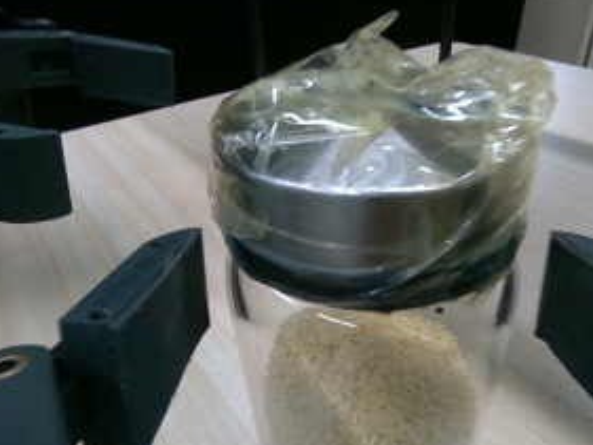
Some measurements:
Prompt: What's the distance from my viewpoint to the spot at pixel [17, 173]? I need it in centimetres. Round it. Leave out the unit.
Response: 11

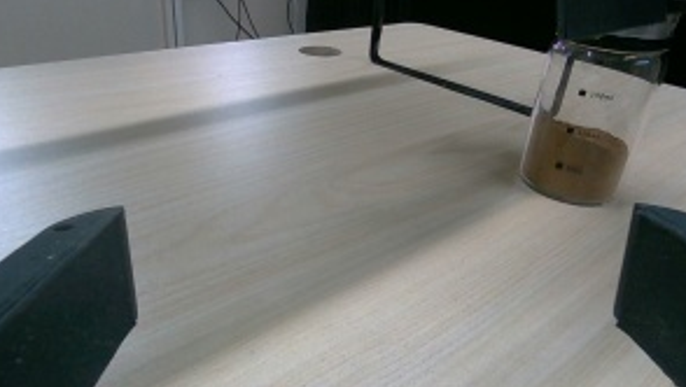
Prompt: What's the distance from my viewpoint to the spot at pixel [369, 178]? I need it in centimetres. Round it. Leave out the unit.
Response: 30

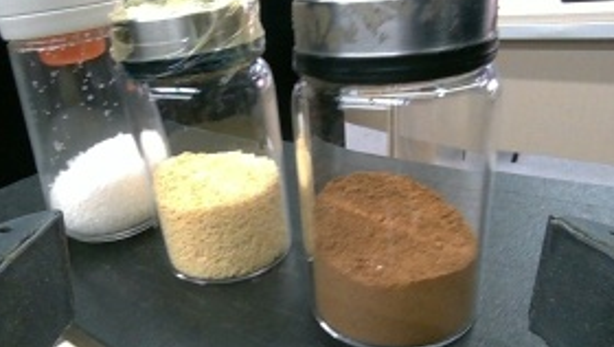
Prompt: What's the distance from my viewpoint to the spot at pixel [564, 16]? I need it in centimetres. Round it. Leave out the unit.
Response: 138

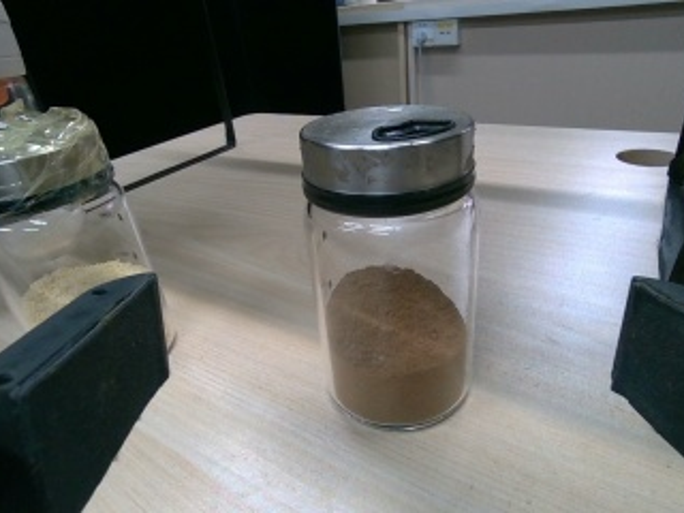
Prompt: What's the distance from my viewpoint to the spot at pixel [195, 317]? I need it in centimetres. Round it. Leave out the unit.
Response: 25

